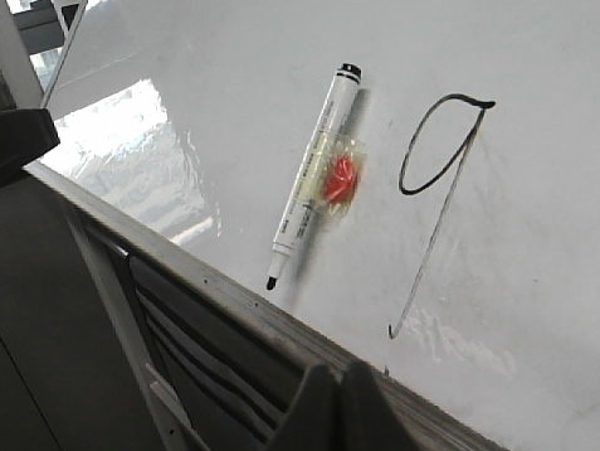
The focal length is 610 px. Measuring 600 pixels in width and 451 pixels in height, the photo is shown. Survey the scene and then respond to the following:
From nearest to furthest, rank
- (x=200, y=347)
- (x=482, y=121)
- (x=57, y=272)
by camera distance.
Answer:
(x=482, y=121) → (x=200, y=347) → (x=57, y=272)

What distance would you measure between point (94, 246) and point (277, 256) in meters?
0.665

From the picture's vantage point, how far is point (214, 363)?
0.509m

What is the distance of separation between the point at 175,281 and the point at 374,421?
418 millimetres

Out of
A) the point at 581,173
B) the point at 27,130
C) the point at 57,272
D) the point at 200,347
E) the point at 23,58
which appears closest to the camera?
the point at 581,173

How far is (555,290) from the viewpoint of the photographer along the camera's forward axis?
0.250 metres

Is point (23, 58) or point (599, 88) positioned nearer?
point (599, 88)

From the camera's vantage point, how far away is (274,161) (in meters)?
0.426

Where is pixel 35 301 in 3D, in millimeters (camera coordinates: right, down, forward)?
(-449, 131, 1084)

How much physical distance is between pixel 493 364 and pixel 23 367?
1037 mm

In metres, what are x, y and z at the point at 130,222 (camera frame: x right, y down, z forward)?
(-0.154, -0.003, 0.571)

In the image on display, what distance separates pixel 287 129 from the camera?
0.425 metres

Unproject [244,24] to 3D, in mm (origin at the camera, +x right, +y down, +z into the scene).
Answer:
(-45, -164, 514)

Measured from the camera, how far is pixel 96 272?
3.219ft

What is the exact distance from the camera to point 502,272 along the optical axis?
269mm

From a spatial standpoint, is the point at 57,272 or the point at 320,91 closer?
the point at 320,91

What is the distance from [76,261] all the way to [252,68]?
72.8 cm

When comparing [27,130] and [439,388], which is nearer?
[439,388]

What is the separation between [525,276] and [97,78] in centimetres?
63.4

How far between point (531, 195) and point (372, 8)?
0.185 meters

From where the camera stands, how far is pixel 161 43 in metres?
0.640

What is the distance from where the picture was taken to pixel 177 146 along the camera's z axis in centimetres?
54.8

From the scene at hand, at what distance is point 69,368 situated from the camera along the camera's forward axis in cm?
114.9
